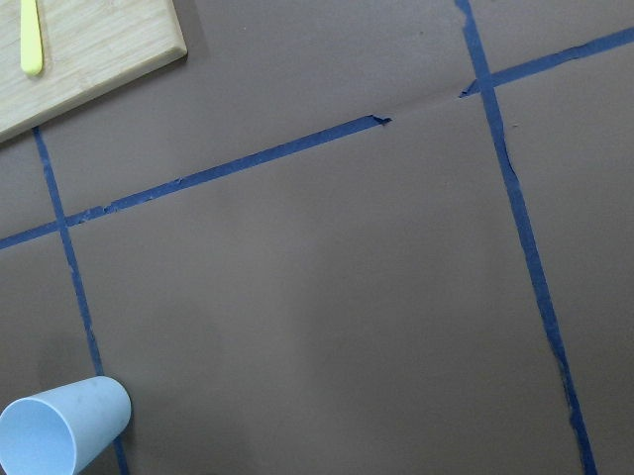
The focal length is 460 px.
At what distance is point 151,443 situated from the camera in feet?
1.390

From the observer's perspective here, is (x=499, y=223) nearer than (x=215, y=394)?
Yes

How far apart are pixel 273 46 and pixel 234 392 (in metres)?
0.297

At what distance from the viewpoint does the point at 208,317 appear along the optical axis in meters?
0.404

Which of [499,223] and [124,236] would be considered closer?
[499,223]

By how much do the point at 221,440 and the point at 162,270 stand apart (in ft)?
0.525

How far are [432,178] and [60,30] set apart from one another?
0.352 meters

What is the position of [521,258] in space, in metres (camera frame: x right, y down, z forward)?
(0.150, 0.017, 0.338)

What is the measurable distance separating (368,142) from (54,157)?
299mm

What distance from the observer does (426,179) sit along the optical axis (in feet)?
1.155

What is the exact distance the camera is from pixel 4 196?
45.3 centimetres

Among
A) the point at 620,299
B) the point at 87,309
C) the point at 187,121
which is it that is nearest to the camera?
the point at 620,299

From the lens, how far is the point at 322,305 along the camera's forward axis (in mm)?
377

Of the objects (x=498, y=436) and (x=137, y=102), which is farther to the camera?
(x=137, y=102)

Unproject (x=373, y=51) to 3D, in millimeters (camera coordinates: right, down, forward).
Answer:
(43, -144, 358)

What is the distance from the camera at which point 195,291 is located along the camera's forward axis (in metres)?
0.405

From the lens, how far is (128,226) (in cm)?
41.9

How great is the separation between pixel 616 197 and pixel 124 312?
1.360ft

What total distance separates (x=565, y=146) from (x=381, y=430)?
0.258 meters

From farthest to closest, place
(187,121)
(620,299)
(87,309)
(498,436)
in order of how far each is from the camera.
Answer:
1. (87,309)
2. (187,121)
3. (498,436)
4. (620,299)

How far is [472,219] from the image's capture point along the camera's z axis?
34.5 centimetres

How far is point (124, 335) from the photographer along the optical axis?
426 mm

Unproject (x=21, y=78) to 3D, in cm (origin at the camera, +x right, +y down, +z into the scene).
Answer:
(-27.5, -14.6, 42.2)
